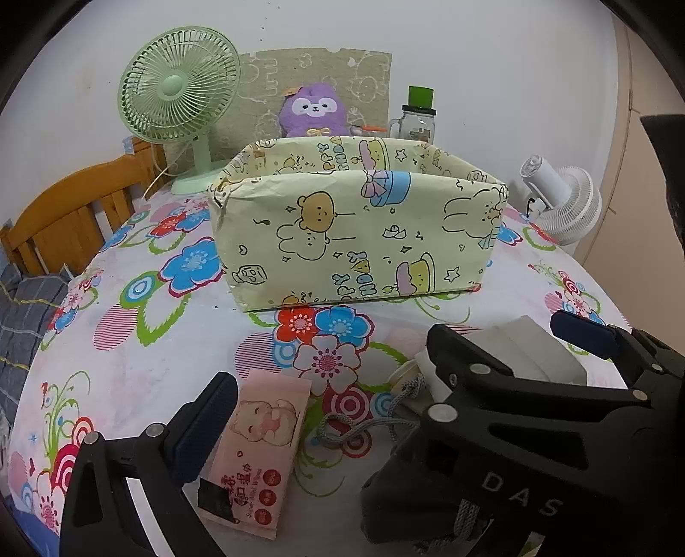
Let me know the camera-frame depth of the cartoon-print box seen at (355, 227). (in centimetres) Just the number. 14.8
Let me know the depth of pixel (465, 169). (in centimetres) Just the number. 18.6
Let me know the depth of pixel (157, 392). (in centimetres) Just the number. 13.4
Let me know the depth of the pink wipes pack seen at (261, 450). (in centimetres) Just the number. 10.9
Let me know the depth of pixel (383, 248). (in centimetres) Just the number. 16.3
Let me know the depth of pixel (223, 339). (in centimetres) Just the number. 16.9
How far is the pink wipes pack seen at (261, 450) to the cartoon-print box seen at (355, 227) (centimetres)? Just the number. 13.0
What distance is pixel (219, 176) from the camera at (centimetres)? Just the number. 13.7
